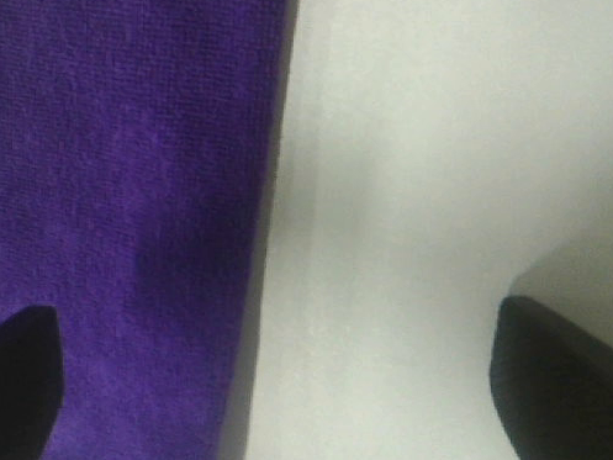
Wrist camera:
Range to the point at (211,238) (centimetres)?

14.1 cm

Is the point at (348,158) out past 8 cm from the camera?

yes

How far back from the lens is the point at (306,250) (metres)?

0.136 m

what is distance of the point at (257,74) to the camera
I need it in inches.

4.9 in

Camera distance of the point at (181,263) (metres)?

0.145 m

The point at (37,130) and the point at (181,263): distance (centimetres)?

4.6 cm

